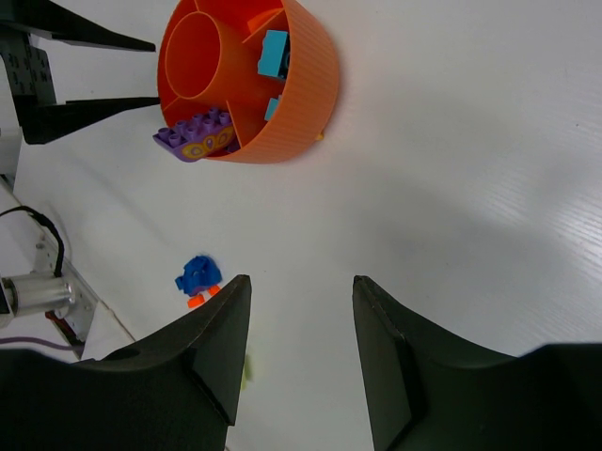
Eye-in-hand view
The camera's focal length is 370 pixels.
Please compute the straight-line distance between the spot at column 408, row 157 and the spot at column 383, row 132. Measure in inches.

1.3 inches

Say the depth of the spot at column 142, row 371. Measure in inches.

2.1 inches

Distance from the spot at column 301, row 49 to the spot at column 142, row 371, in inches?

10.3 inches

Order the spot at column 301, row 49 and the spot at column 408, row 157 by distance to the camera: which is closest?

The spot at column 301, row 49

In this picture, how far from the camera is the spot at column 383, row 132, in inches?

12.7 inches

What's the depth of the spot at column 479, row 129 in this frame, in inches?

11.1 inches

